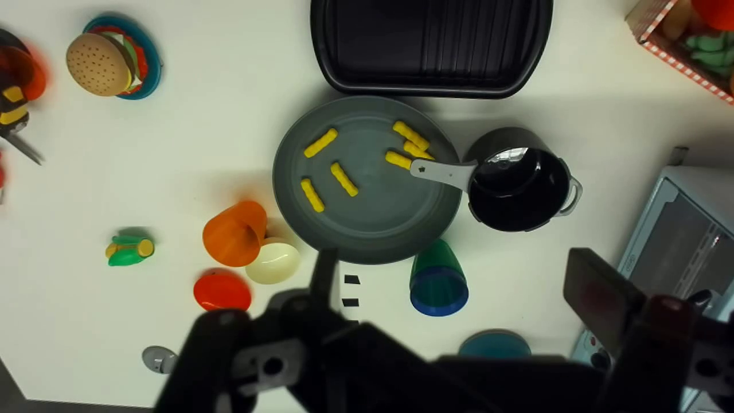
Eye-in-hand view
Which one is more in the foreground, the black pot near [516, 183] or the cream bowl near [273, 260]? The black pot
Distance of point [669, 246] from the lens (centimeters)? 57.9 centimeters
Please tell me the depth of point [713, 228] as seen from the camera. Measure in centimeters. 53.0 centimeters
Which has the larger depth value, point [342, 123] or point [150, 297]? Point [150, 297]
